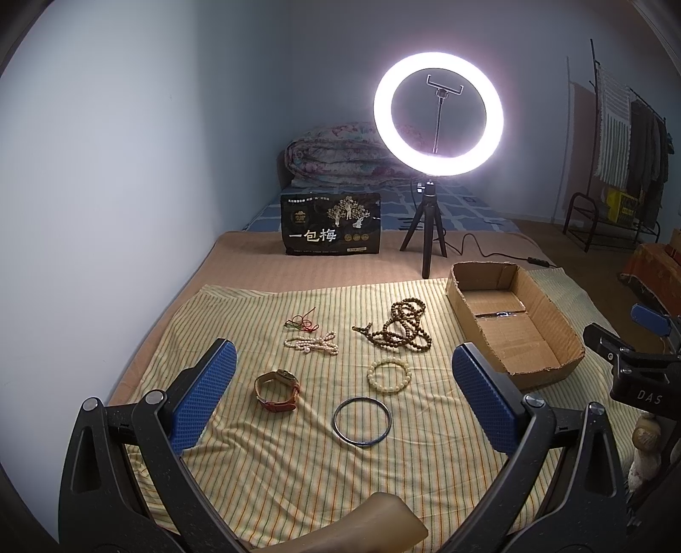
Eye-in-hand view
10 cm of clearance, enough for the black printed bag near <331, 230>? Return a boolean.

False

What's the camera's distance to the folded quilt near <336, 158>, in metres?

About 1.192 m.

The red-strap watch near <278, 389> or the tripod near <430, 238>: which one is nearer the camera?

The red-strap watch.

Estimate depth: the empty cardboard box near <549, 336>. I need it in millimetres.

About 332 mm.

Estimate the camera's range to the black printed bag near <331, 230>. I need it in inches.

About 23.9 in.

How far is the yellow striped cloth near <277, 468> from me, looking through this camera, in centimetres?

About 22.2 cm.

